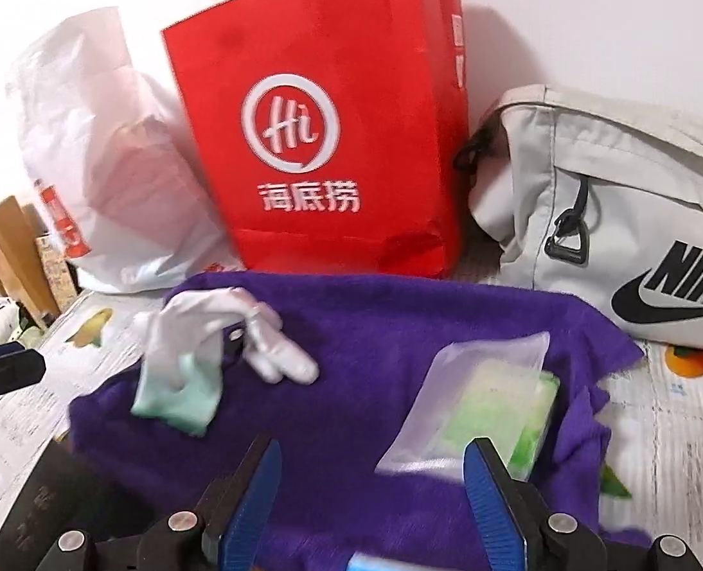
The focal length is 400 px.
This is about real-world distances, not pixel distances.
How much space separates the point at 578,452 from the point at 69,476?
11.86 inches

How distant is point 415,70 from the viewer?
234mm

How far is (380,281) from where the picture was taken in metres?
0.310

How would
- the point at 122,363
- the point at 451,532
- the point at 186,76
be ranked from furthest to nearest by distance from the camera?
the point at 122,363 > the point at 186,76 > the point at 451,532

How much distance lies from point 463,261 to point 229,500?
1.100 ft

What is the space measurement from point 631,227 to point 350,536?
266mm

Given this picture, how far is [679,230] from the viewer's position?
0.201 metres

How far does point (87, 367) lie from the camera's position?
1.138 feet

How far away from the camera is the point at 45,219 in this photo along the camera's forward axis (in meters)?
0.397

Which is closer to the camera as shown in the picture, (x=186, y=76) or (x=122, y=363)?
(x=186, y=76)

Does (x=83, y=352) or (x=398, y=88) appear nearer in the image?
(x=398, y=88)

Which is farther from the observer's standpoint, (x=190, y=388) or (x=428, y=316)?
(x=428, y=316)

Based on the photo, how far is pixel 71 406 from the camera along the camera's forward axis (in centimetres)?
23.4

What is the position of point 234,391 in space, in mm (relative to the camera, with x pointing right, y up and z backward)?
(-89, -78, -283)

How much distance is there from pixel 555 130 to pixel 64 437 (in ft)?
1.566

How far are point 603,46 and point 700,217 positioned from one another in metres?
0.185

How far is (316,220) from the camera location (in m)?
0.340

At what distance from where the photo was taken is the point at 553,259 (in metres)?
0.264

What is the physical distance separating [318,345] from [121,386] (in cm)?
16.3

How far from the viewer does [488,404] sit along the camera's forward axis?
202mm

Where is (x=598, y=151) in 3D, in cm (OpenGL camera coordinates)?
(16.3, 9.8, -21.9)

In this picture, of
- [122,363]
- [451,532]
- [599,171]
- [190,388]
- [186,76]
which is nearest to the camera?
[451,532]

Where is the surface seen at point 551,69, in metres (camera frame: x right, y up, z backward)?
(0.178, 0.210, -0.295)
